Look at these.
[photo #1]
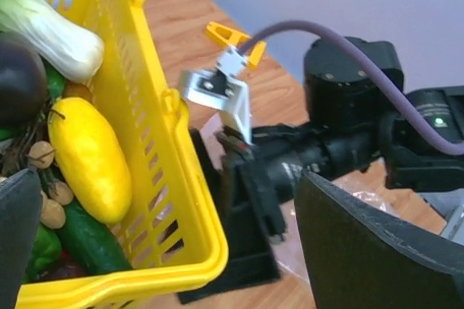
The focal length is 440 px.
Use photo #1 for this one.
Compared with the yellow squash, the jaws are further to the right in the image.
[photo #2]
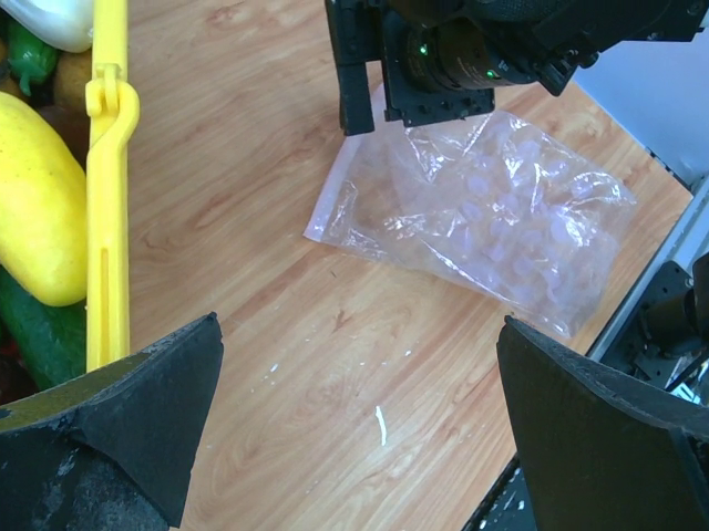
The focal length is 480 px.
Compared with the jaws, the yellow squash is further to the left in the image.
